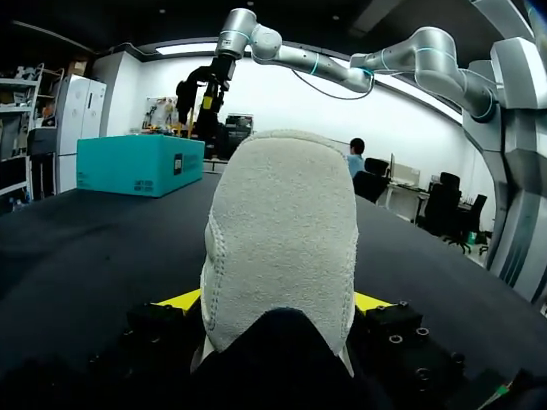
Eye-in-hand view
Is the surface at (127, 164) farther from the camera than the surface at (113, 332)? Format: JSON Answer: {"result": true}
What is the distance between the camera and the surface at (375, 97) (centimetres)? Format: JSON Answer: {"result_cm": 295.3}
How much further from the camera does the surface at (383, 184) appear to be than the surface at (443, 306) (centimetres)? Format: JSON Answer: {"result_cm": 180.4}
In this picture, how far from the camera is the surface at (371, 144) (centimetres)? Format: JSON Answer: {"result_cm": 312.5}
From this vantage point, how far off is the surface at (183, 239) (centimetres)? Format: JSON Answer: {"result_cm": 25.0}
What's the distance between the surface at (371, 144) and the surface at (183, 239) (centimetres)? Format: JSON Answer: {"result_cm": 351.5}
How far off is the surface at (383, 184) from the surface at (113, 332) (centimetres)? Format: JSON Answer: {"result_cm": 225.7}
